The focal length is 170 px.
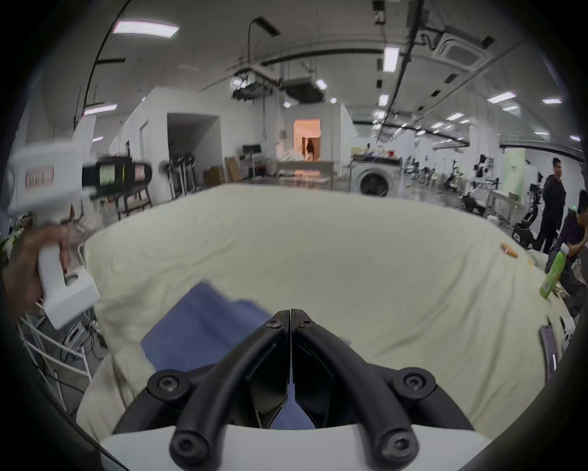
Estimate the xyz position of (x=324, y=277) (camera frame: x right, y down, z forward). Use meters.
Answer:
(0.056, 0.077, 0.315)

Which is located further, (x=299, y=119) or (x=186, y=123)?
(x=299, y=119)

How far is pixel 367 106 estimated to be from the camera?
589.1 centimetres

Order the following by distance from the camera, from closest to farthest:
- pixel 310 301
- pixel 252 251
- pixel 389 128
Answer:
pixel 310 301 → pixel 252 251 → pixel 389 128

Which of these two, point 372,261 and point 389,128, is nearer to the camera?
point 372,261

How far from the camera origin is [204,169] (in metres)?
5.55

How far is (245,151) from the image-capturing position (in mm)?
5483

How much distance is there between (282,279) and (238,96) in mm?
7265

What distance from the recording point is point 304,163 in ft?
6.64

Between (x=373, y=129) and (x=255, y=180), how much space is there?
5.66 metres

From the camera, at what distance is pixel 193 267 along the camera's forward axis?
13.44 inches

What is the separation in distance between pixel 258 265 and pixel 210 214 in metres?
0.43

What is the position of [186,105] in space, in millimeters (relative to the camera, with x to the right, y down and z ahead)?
(-2983, -3621, 3288)

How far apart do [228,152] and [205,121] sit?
147.6 cm

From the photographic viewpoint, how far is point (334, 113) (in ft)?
18.12

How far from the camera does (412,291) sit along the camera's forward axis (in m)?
0.26

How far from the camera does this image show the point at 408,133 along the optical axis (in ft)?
18.82

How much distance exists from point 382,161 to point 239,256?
197.6cm

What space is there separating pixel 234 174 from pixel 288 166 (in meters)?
4.04

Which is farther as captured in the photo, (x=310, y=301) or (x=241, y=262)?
(x=241, y=262)

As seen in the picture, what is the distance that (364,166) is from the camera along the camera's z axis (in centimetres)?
182.7

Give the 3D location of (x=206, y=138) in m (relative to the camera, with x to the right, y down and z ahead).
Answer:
(-3.077, -3.414, 4.977)

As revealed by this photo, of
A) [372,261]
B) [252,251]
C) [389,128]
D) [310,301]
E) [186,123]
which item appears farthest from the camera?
[389,128]
